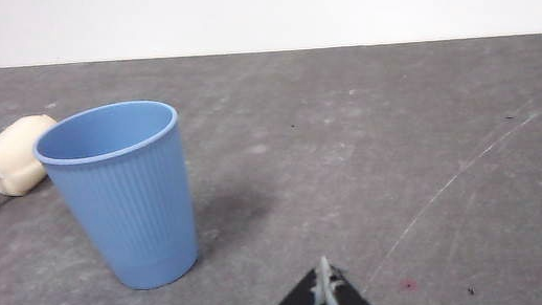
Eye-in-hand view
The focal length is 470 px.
The cup measures 2.7 inches across.
Along the camera's viewing axis, the cup is 10.0 inches out.
The length of the cup is about 4.7 inches.
